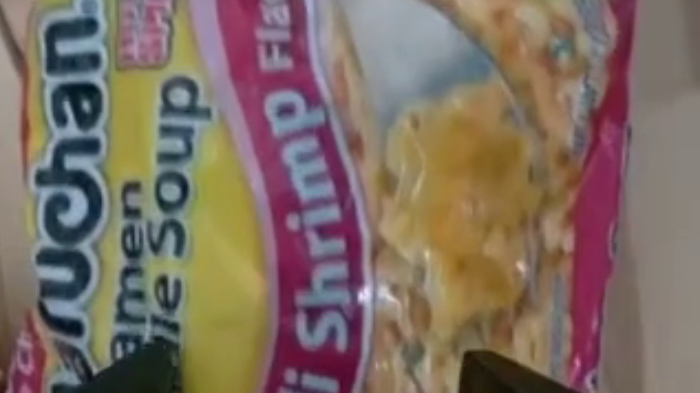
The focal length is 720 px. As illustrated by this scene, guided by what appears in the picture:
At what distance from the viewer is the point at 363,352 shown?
12.0cm

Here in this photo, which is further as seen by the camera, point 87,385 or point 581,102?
point 581,102

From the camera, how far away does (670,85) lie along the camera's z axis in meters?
0.164

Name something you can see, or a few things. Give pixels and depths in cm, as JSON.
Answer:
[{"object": "ramen soup packet", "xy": [316, 232], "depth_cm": 11.8}]

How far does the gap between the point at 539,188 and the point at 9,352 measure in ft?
0.396

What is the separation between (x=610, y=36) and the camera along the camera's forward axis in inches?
5.52

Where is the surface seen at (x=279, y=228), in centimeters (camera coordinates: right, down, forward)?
(-1.2, 0.5, 11.6)

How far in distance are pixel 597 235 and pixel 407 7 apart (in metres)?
0.055

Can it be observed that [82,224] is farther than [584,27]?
No

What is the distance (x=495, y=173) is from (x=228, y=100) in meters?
0.048

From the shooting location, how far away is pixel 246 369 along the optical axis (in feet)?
0.379

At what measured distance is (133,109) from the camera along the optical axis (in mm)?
118

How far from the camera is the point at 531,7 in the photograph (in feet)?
0.438

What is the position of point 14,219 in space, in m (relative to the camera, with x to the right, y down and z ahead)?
(-0.076, 0.005, 0.156)

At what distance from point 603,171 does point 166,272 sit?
0.270ft

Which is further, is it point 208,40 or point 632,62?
point 632,62

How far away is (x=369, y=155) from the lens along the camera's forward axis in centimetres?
12.2

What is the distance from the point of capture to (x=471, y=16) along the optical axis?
12.9 cm
